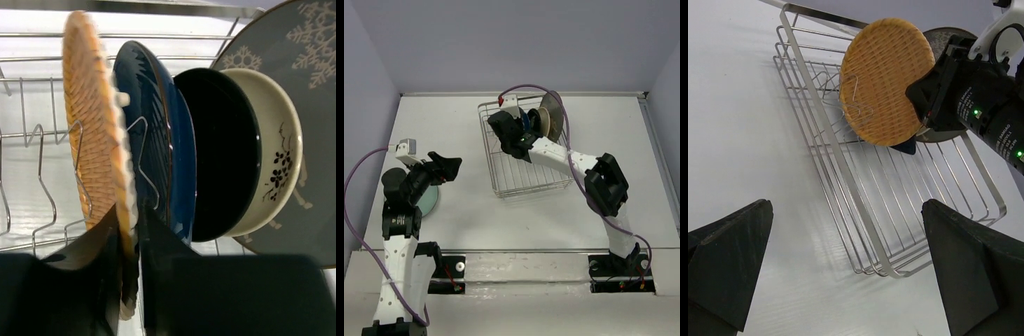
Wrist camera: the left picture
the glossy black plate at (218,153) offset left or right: right by 6.4 cm
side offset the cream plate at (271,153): right by 10.5 cm
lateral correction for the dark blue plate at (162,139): right by 1.8 cm
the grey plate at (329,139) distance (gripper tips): 16.0 cm
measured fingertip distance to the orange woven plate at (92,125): 6.7 cm
